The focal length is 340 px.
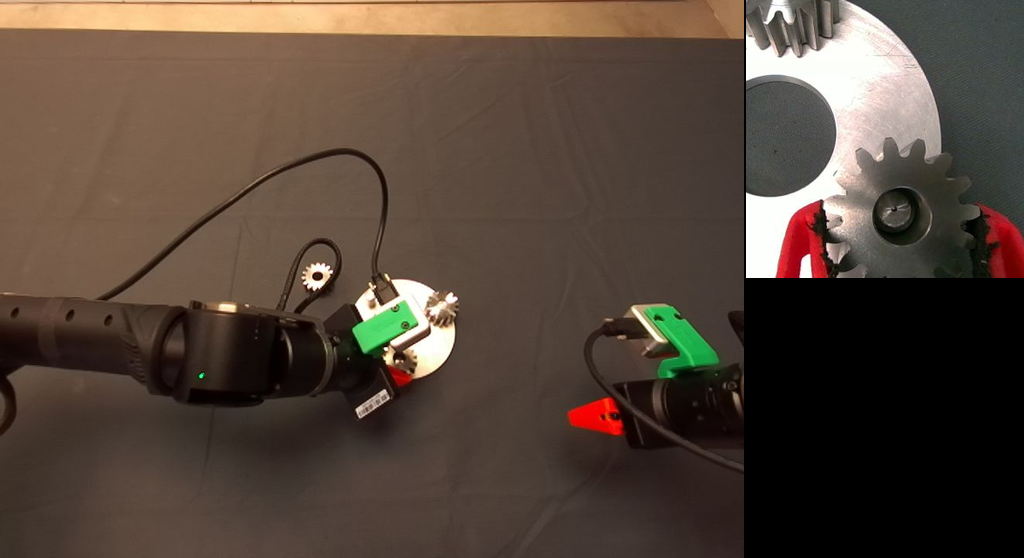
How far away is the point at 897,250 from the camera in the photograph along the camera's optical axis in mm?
84

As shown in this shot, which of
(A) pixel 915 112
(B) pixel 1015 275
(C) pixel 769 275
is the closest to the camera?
(B) pixel 1015 275

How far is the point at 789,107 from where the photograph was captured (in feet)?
0.46

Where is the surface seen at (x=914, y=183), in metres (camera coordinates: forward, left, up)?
(0.087, -0.007, -0.011)

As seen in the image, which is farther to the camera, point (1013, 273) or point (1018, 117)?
point (1018, 117)

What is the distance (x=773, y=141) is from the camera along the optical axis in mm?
136

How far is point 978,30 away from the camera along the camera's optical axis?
161mm

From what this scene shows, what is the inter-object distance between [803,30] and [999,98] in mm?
90

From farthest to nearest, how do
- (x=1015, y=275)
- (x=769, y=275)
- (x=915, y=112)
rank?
1. (x=915, y=112)
2. (x=769, y=275)
3. (x=1015, y=275)

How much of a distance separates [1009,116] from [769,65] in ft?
0.35

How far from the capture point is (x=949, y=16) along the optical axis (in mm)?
161

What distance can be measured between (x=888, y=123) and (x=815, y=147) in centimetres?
3.1

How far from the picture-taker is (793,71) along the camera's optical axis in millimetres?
137

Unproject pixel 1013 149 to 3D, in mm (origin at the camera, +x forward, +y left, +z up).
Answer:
(150, -55, -4)

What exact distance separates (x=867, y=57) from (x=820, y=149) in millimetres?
43

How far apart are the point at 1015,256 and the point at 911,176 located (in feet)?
0.10

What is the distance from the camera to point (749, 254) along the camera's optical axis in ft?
0.39

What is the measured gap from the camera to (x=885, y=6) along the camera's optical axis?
0.517ft

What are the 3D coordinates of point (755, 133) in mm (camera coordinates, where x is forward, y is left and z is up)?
(136, 53, 2)

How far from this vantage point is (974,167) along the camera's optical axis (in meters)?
0.15

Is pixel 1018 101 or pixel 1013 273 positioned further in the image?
pixel 1018 101

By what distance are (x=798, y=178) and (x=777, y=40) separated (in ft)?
0.18

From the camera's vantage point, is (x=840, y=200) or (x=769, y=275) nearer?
(x=840, y=200)
